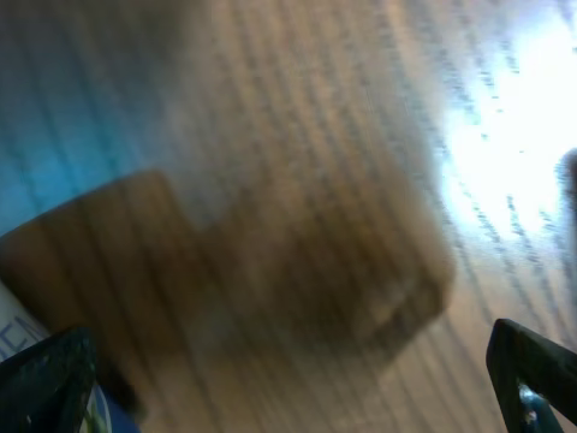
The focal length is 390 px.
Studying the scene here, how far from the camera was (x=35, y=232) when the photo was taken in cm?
11.4

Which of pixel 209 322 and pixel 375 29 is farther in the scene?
pixel 209 322

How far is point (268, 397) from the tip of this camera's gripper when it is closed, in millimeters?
43

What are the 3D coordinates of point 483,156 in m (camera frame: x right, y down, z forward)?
(0.048, -0.015, 0.095)

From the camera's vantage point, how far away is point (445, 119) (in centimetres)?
9.3

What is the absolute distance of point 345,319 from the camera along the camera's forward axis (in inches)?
4.55

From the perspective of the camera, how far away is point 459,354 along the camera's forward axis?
0.117 m

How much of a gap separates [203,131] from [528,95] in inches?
3.06

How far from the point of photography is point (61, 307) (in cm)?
12.3

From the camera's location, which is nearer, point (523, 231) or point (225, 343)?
point (523, 231)

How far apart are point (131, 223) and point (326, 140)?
59mm

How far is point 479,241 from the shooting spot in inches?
4.07

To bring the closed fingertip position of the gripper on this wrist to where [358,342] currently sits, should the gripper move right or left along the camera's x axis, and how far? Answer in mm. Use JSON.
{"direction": "right", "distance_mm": 22}

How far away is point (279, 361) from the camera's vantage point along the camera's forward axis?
0.123 meters

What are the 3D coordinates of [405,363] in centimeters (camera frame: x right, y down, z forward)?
(3.6, 4.5, 12.0)

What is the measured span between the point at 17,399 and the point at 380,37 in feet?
0.337

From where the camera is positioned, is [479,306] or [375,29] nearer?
[375,29]

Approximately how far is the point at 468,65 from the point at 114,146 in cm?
8.9

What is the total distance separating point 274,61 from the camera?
92 millimetres

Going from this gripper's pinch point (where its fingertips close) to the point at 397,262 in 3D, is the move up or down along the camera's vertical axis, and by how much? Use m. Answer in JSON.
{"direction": "up", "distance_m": 0.022}

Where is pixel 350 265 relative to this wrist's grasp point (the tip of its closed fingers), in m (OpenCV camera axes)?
(0.018, -0.021, 0.014)

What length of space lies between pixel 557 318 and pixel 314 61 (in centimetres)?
9.7

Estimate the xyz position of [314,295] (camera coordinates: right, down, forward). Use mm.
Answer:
(7, 23, 113)

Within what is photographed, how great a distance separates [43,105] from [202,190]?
1.82 inches

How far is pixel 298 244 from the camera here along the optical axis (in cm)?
10.8
